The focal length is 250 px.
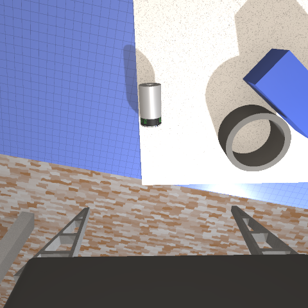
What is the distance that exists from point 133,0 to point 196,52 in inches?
4.36

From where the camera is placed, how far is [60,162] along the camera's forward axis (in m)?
0.436

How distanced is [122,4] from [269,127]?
0.291m

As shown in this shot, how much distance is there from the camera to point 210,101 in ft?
1.281

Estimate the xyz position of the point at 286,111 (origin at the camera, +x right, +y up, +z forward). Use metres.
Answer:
(0.183, 0.059, 0.347)

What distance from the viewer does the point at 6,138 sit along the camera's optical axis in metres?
0.415

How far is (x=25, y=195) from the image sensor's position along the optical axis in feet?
5.091

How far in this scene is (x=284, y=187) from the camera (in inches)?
18.20

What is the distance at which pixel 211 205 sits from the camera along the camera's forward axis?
5.228 ft

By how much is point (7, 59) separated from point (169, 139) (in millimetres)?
278

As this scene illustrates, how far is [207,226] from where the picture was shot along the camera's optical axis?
5.481 ft

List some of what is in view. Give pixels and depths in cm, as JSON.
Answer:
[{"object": "block", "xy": [294, 93], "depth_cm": 33.7}, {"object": "battery", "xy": [150, 104], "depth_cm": 35.8}]

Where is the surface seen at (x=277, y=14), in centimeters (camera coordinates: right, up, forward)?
(16.8, 18.9, 34.1)

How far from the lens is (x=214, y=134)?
16.31 inches

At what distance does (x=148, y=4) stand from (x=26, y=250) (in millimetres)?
1923
